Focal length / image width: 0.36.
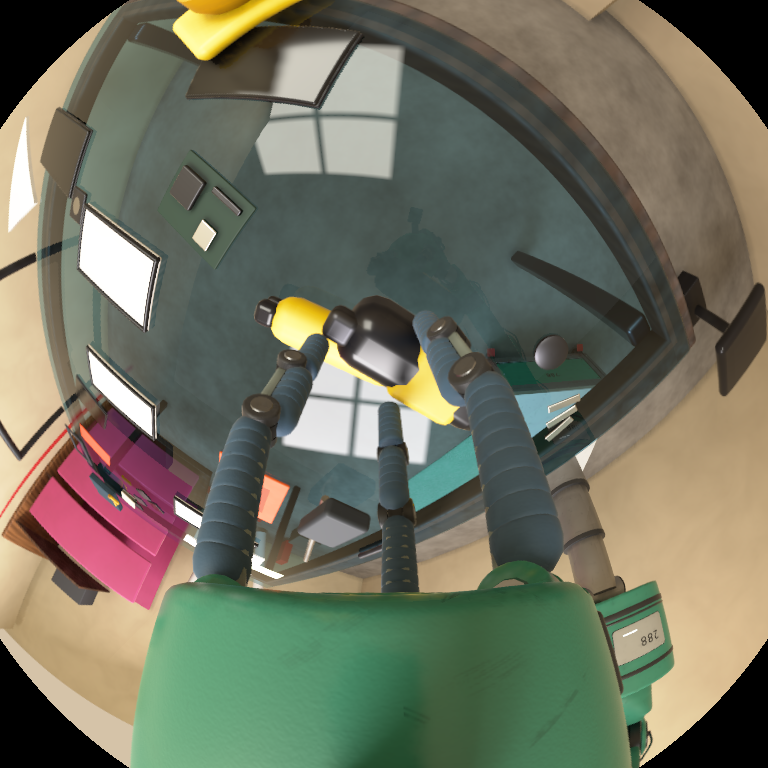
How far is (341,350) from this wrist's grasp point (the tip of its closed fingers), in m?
0.03

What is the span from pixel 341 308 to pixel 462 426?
12.0cm

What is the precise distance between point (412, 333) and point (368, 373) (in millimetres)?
39

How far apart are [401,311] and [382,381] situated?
0.157ft

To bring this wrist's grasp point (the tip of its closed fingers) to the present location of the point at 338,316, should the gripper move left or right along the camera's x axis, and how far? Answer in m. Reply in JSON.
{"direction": "left", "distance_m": 0.023}

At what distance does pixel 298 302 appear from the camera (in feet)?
0.82

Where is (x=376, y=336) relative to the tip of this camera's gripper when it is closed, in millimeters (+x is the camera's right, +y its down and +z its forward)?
(0, -20, -3)

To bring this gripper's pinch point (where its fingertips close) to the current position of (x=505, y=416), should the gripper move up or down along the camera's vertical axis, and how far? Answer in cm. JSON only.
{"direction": "down", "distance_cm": 1.7}

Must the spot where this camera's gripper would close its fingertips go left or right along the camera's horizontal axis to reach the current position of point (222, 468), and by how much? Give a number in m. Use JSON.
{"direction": "left", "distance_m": 0.044}

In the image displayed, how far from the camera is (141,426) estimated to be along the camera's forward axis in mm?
450

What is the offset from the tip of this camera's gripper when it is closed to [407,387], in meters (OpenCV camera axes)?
(0.020, 0.011, 0.015)

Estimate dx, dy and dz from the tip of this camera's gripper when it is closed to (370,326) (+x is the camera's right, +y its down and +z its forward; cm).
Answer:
(-0.4, -2.6, -0.4)

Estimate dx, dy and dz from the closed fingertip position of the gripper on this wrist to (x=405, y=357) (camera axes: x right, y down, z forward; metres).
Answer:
(0.017, -0.008, 0.003)

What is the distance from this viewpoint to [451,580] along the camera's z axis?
6.494 feet

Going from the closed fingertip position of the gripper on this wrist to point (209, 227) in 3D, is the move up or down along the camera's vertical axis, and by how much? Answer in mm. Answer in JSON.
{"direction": "up", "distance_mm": 161}

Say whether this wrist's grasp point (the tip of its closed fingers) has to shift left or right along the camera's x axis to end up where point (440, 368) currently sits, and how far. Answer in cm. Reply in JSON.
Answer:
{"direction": "right", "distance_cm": 2.5}

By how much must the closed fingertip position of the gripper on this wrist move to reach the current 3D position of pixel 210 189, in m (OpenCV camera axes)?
(-0.182, -0.200, 0.038)

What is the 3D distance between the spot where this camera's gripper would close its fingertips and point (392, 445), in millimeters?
46

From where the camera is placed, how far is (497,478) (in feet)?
0.18

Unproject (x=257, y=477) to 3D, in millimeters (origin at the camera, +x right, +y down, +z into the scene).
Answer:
(-38, 28, 74)
